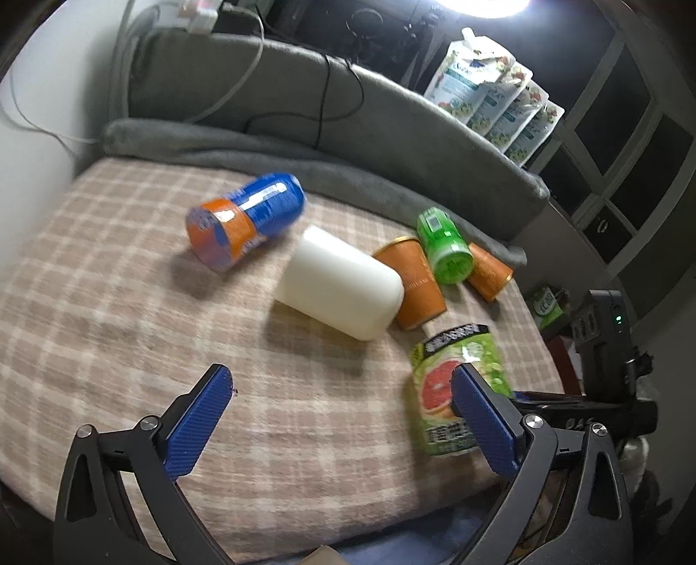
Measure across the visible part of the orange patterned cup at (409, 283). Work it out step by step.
Physical size ≈ 8.7 cm
Edge pixels: (392, 241), (425, 322)
Size in the image = sqrt((425 - 392)^2 + (322 - 241)^2) = 87 px
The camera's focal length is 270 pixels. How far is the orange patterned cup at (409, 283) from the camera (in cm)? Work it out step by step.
Distance from the camera = focal length * physical size / size in the image = 270 * 8.7 / 87 = 27.0 cm
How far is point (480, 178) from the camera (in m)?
0.409
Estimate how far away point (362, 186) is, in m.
0.380
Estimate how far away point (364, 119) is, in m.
0.332
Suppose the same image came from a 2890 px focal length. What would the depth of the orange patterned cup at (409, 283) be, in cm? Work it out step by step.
Distance from the camera = focal length * physical size / size in the image = 2890 * 8.7 / 87 = 289.0 cm
